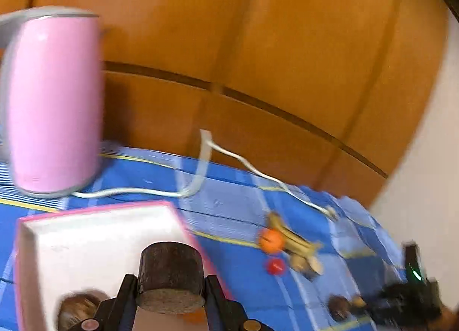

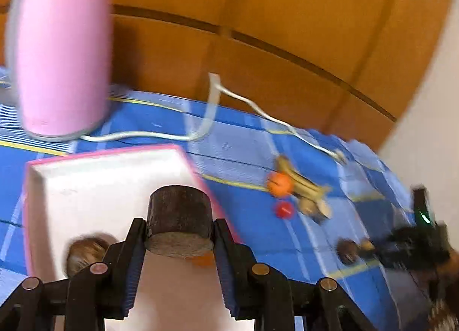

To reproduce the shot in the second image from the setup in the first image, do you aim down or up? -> down
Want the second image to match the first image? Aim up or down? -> up
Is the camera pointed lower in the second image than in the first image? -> yes
